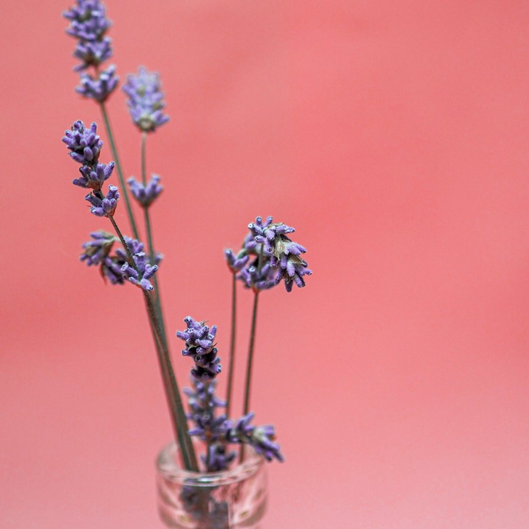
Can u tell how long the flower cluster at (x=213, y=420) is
4.1 cm or so.
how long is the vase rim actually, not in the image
Roughly 2.8 cm at its longest.
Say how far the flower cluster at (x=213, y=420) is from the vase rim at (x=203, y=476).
Approximately 1.5 cm.
